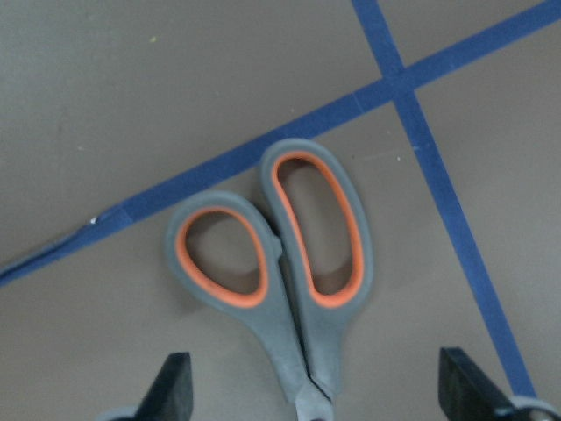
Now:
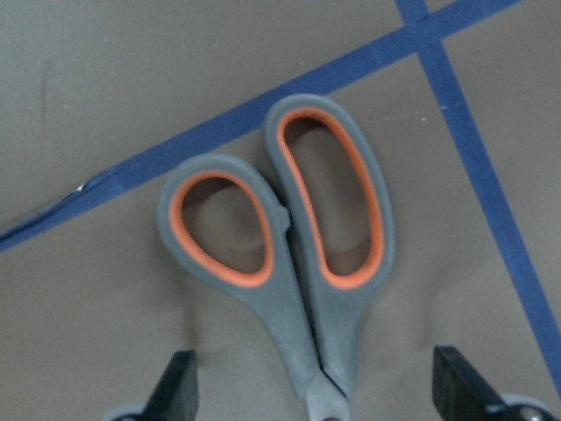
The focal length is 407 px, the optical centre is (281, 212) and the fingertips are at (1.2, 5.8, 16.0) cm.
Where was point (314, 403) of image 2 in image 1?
[302, 406]
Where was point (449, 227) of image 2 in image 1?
[420, 251]
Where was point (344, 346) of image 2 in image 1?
[329, 357]
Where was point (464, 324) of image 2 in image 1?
[433, 334]
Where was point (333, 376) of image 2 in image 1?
[319, 383]
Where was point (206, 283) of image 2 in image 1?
[208, 305]
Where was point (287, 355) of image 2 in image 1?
[278, 366]
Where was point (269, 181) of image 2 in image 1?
[264, 215]
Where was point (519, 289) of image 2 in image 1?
[480, 303]
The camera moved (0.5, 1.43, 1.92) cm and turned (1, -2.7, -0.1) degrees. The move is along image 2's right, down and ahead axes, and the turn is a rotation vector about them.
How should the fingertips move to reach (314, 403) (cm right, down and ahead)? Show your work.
Same point in image 1: (302, 406)
Lens distortion: small
With the camera's turn undone = (302, 406) rotated by (-1, 2.7, 0.1) degrees = (321, 416)
Shift in y = 416 - 403 = 13 px
Pixels from centre = 416 - 212 = 204 px
Depth = (focal length * move down - pixels from centre * move ahead) / shift = (407 * 1.43 - 204 * 1.92) / 13 = (582.01 - 391.68) / 13 = 190.33 / 13 = 14.6 cm
Right of the camera = (x - centre x) * depth / focal length = (314 - 281) * 14.6 / 407 = 1.2 cm
Down from the camera = (y - centre y) * depth / focal length = (403 - 212) * 14.6 / 407 = 6.9 cm
From the fingertips = (right, down, depth) - fingertips = (1.2, 6.9, 14.6) - (1.2, 5.8, 16.0) = (0.0, 1.1, -1.4) cm
Between the fingers? yes
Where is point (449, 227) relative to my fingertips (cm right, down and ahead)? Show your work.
Same point in image 1: (420, 251)
Lens distortion: small
With the camera's turn undone = (420, 251) rotated by (-1, 2.7, 0.1) degrees = (442, 259)
Shift in y = 259 - 227 = 32 px
Pixels from centre = 259 - 212 = 47 px
Depth = (focal length * move down - pixels from centre * move ahead) / shift = (407 * 1.43 - 47 * 1.92) / 32 = (582.01 - 90.24) / 32 = 491.77 / 32 = 15.4 cm
Right of the camera = (x - centre x) * depth / focal length = (449 - 281) * 15.4 / 407 = 6.4 cm
Down from the camera = (y - centre y) * depth / focal length = (227 - 212) * 15.4 / 407 = 0.6 cm
From the fingertips = (right, down, depth) - fingertips = (6.4, 0.6, 15.4) - (1.2, 5.8, 16.0) = (5.2, -5.2, -0.6) cm
Between the fingers? no
